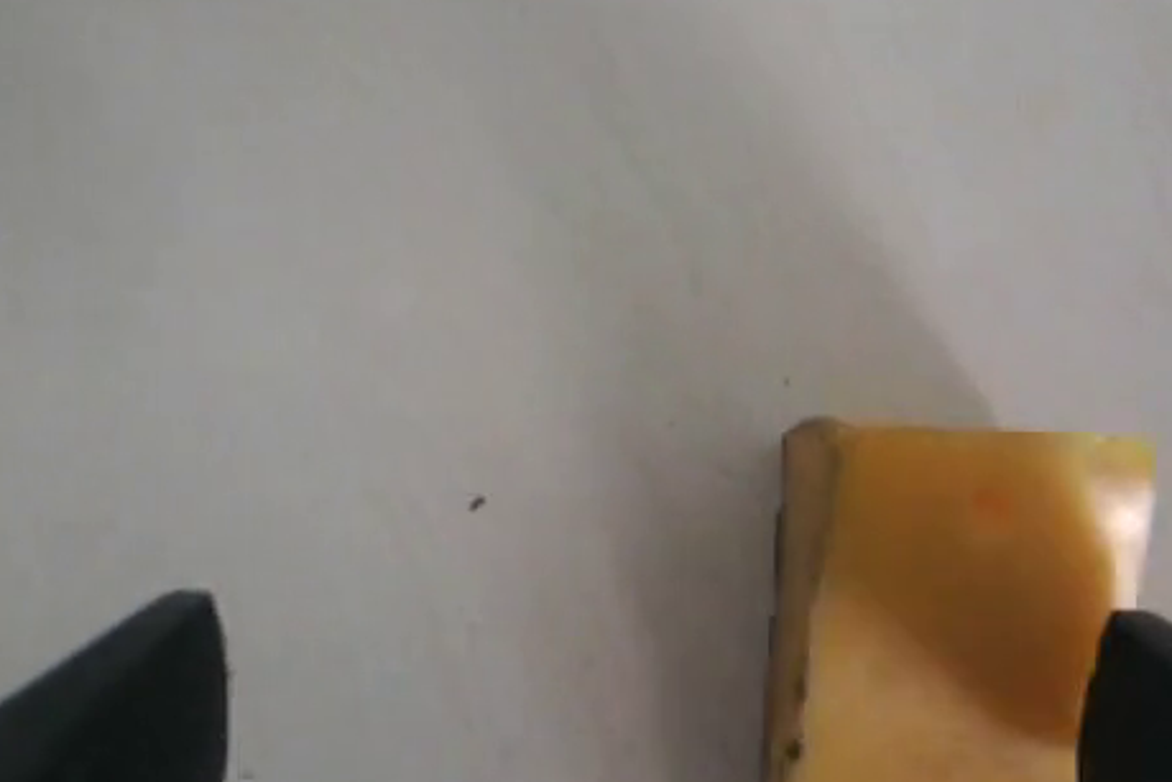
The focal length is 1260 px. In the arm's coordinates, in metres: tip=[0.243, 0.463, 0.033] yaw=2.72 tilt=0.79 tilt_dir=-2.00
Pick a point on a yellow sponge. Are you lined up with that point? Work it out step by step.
Yellow sponge: at (958, 719)
Going straight down, the gripper lands at: (668, 744)
Error right in the picture ≈ 0.028 m
Error up in the picture ≈ -0.001 m
Picture right, in the arm's axes = (cos(yaw), sin(yaw)) = (cos(2.72), sin(2.72)) = (-0.912, 0.409)
Picture up, in the arm's axes = (-sin(yaw), cos(yaw)) = (-0.409, -0.912)
Move = error right × picture right + error up × picture up = 0.028 × (-0.912, 0.409) + (-0.001) × (-0.409, -0.912) = (-0.025, 0.012) m
Target = tip + move = (0.243, 0.463) + (-0.025, 0.012) = (0.218, 0.475) m
Distance to move = √((-0.025)² + 0.012²) = 0.028 m
Lined up (within 0.02 m)? 0.028 ≥ 0.02, so no
